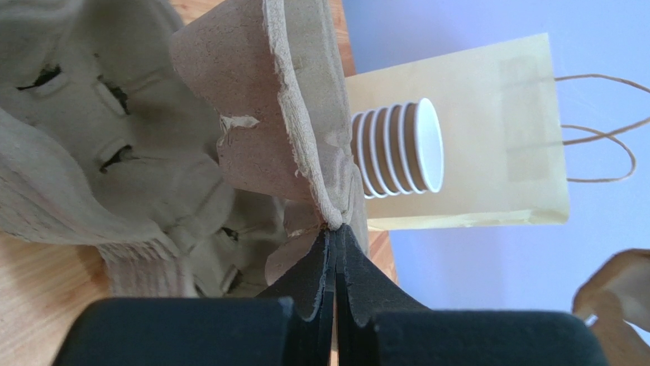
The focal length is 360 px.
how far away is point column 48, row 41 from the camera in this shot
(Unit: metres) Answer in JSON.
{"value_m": 0.137}
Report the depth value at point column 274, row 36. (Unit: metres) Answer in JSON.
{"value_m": 0.106}
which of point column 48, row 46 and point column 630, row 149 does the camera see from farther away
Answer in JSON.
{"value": "point column 630, row 149"}
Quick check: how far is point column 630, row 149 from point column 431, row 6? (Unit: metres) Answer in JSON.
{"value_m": 0.378}
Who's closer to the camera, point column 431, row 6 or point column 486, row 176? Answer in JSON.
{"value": "point column 486, row 176"}
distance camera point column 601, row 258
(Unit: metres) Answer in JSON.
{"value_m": 0.591}
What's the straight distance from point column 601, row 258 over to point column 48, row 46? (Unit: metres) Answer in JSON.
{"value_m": 0.753}
